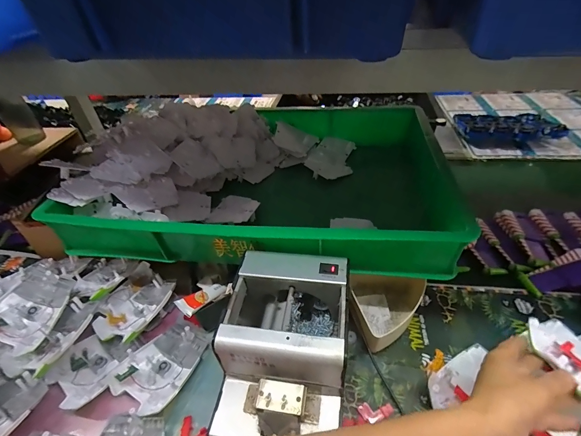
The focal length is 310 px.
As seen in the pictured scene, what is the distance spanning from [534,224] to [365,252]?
14.88 inches

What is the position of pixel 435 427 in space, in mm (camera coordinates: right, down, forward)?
(108, 157, 228)

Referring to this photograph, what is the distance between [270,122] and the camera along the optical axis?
0.616 m

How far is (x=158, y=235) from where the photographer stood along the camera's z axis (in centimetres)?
38.0

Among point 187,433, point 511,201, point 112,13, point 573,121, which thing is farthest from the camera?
point 573,121

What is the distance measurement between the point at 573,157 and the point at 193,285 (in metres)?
0.885

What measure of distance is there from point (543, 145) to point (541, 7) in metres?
0.757

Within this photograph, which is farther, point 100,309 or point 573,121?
point 573,121

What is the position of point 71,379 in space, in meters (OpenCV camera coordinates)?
(-0.287, 0.211, 0.399)

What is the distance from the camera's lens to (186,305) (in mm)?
406

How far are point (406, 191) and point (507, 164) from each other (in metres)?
0.401

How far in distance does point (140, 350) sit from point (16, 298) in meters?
0.203

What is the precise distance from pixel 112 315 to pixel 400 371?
1.349 ft

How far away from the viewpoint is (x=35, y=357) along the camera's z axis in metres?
0.393

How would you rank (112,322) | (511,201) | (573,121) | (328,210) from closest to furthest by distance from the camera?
(112,322) → (328,210) → (511,201) → (573,121)

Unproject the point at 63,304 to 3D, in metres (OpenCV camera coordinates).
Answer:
(-0.325, 0.124, 0.437)

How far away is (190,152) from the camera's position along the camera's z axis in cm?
51.4

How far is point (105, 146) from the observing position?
1.540 ft

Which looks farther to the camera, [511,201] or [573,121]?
[573,121]

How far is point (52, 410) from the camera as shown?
375 mm

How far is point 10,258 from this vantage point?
0.589 meters

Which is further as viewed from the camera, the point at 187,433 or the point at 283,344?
the point at 187,433

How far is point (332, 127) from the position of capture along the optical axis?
61.6 centimetres
